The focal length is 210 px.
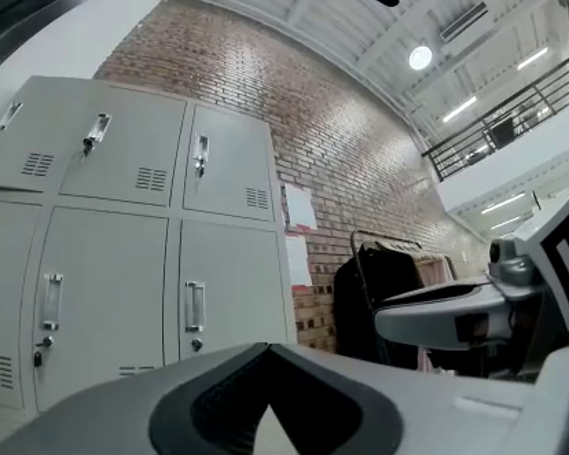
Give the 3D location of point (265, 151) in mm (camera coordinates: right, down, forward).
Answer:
(-62, -266, 704)

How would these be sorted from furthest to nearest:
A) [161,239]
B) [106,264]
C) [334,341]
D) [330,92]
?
[330,92] > [334,341] > [161,239] > [106,264]

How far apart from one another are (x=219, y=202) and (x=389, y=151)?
121.43 inches

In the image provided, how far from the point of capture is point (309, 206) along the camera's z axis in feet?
4.495

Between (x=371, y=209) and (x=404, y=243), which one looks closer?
(x=404, y=243)

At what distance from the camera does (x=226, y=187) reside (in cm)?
55.3

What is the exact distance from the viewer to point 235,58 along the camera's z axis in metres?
1.749

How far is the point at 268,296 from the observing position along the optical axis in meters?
0.499

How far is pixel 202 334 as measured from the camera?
0.377m

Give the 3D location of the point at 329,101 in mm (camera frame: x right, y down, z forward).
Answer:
(588, -1599, 2421)

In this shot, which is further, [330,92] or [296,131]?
[330,92]

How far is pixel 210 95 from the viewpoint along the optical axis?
1.327m

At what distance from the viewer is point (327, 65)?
325.6cm

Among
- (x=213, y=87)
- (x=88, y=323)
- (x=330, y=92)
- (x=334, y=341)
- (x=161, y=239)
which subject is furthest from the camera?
(x=330, y=92)

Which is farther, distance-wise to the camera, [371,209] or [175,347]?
[371,209]

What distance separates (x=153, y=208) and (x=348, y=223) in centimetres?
138.6

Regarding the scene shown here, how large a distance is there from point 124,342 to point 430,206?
3920mm

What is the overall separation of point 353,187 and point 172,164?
1620 mm

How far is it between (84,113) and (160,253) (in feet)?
1.515

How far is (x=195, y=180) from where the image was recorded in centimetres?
50.8

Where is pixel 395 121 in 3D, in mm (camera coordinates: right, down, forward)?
(2381, -2254, 3985)

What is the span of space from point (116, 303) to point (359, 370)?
429mm

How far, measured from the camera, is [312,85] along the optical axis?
2383 millimetres
